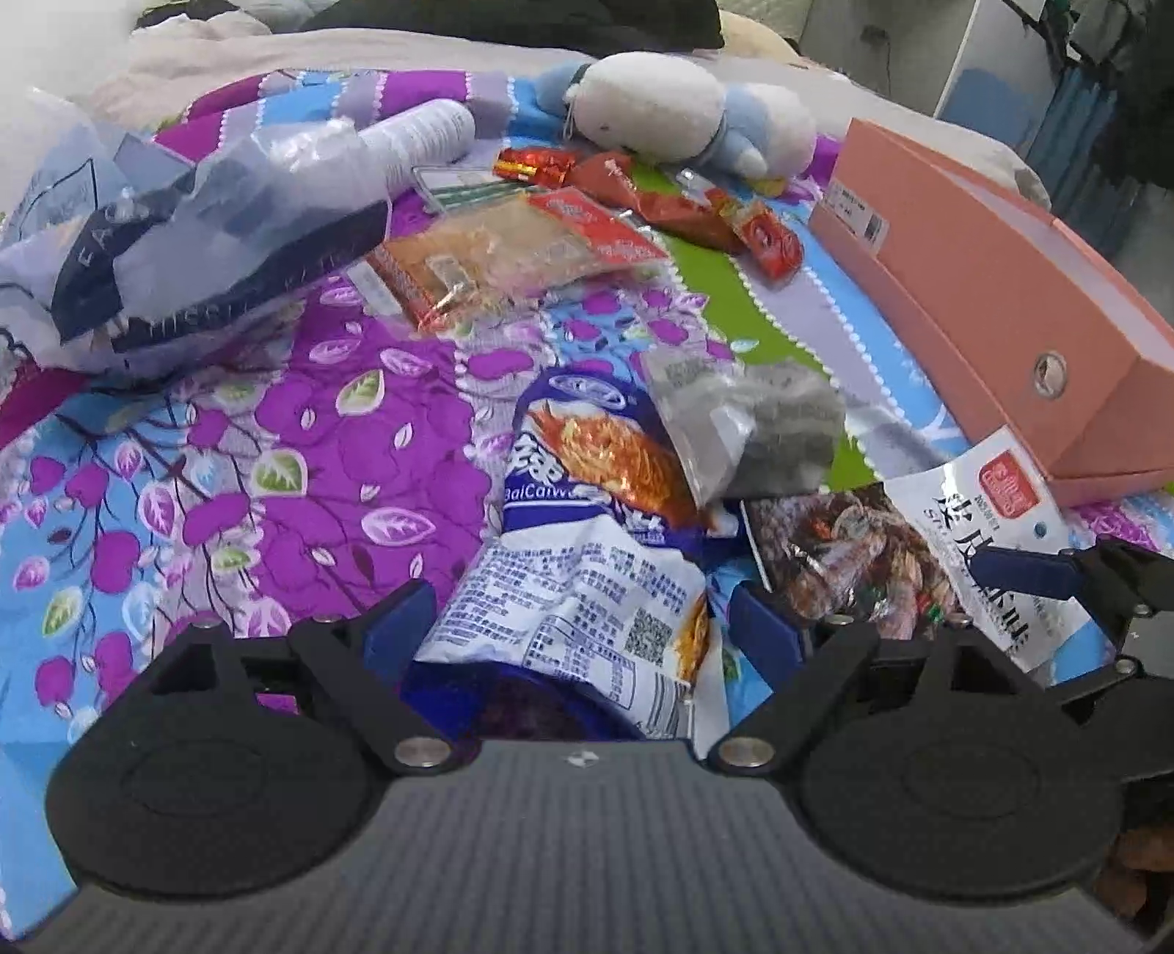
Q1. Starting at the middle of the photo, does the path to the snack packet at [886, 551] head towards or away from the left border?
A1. Away from.

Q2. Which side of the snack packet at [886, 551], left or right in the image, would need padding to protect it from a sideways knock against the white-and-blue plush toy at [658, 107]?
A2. Left.

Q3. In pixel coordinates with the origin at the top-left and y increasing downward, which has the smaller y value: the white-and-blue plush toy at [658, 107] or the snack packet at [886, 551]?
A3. The white-and-blue plush toy.

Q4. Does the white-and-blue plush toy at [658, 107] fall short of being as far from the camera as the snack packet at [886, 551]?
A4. No.

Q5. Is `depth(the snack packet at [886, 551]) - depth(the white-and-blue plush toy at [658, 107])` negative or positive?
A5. Negative.

